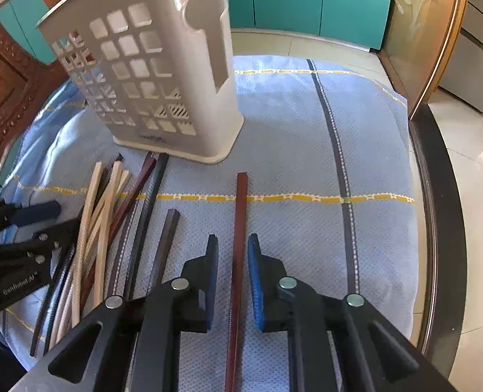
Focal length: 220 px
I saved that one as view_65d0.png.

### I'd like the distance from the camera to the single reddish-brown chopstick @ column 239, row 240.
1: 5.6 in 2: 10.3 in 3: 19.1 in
1

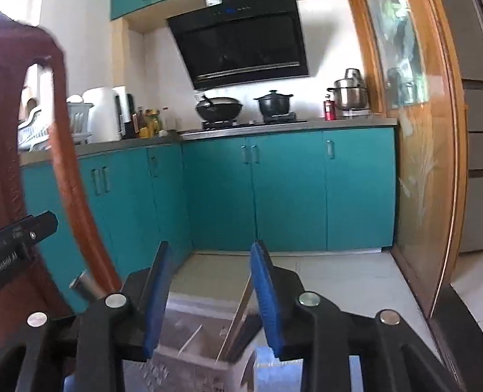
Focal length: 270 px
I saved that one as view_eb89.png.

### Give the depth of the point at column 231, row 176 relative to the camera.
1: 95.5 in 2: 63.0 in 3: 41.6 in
2

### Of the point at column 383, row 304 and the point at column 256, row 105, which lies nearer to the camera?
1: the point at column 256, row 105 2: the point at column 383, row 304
2

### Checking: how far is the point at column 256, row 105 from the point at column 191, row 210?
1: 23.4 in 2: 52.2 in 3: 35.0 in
3

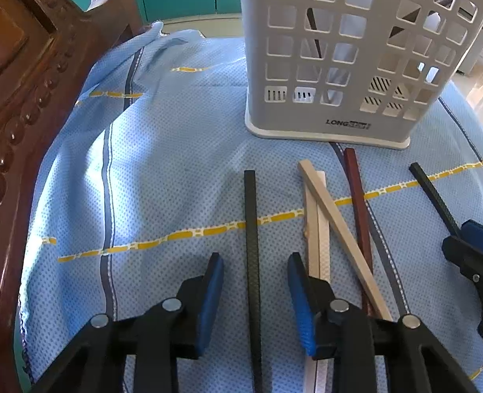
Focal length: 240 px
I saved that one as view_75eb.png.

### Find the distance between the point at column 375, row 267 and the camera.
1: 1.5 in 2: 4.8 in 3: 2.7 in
2

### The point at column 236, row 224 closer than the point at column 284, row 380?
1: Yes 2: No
2

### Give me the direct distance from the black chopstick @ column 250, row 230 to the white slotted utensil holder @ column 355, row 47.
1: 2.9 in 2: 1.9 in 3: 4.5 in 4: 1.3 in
3

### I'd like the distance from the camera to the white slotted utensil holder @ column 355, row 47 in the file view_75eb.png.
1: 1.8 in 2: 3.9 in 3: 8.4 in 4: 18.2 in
2

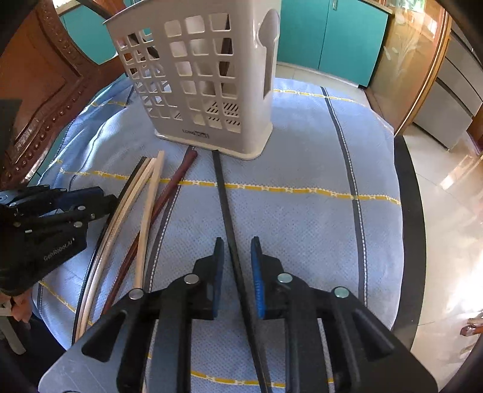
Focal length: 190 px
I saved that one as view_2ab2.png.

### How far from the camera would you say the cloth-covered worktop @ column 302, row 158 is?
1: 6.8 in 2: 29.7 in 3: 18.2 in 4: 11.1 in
1

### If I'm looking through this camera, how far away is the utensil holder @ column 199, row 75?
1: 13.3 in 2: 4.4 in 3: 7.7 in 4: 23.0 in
2

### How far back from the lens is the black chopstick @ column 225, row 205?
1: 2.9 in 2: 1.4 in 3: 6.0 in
3

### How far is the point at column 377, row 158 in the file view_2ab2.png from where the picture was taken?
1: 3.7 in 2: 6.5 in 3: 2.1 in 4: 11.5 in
2

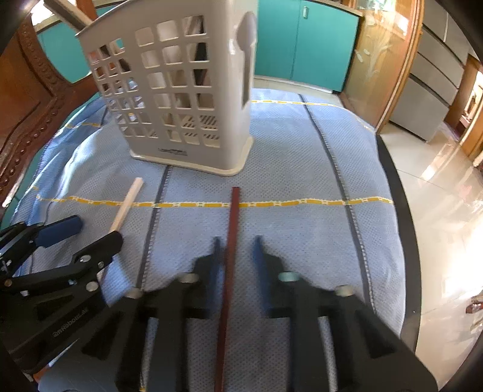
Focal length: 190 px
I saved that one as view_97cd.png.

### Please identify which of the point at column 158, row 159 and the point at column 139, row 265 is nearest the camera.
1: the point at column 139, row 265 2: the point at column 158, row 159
1

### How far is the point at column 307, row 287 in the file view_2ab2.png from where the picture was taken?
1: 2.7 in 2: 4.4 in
1

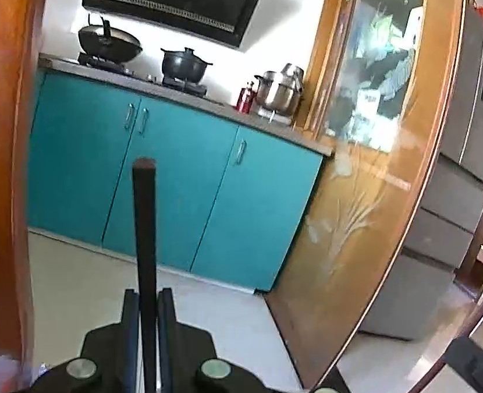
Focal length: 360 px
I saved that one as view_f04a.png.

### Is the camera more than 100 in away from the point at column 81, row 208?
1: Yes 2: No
2

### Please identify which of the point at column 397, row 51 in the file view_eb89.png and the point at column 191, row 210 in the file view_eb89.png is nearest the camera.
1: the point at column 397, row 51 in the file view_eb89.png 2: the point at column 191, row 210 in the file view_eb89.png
1

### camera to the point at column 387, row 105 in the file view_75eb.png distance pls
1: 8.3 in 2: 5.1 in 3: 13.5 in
2

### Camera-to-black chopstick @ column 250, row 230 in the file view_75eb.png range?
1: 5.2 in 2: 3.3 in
1

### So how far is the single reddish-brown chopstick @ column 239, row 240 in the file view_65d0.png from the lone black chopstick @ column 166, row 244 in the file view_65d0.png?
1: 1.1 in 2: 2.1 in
2

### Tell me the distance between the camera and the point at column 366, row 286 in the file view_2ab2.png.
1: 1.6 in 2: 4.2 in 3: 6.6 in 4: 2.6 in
2

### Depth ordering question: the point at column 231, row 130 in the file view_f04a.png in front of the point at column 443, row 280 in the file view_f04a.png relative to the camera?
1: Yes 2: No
1

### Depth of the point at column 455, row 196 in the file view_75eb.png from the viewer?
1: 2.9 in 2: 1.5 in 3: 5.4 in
3

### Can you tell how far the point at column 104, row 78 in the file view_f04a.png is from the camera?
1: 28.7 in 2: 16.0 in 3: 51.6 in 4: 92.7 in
3

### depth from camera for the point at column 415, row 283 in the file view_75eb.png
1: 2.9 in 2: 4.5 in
2

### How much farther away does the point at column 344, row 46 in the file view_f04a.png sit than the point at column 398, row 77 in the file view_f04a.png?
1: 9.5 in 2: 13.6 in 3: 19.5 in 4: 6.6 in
3

